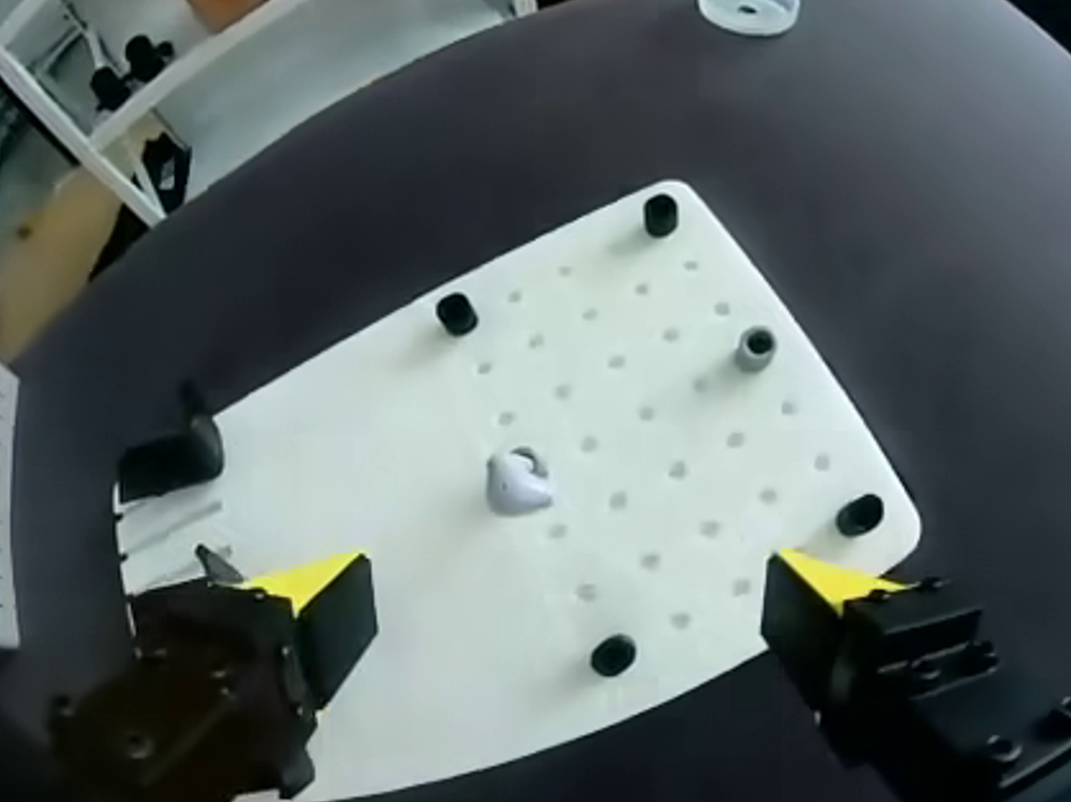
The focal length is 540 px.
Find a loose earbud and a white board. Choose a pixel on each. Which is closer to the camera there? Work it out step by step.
Loose earbud: at (521, 480), depth: about 13.0 cm
White board: at (682, 352), depth: about 17.4 cm
Depths: 13.0 < 17.4
Answer: loose earbud
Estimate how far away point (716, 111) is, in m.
0.226
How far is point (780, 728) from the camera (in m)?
0.127
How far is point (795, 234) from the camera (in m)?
0.193
